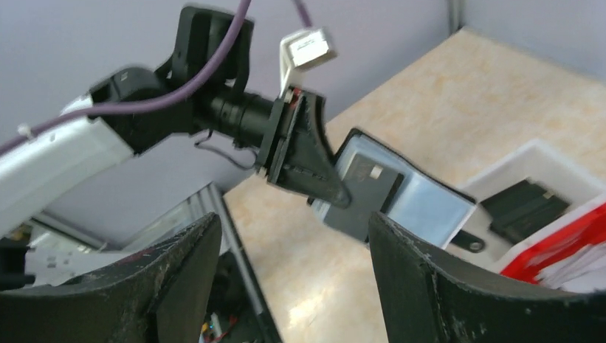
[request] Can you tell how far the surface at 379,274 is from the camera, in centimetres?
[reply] 13.0 centimetres.
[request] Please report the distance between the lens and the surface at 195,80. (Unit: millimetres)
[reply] Roughly 291 millimetres from the viewpoint.
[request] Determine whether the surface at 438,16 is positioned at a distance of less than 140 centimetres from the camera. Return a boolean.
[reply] True
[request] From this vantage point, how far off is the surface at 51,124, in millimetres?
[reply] About 281 millimetres from the camera.
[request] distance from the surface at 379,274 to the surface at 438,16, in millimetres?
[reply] Estimated: 829 millimetres.
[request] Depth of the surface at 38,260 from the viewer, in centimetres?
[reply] 34.9 centimetres.
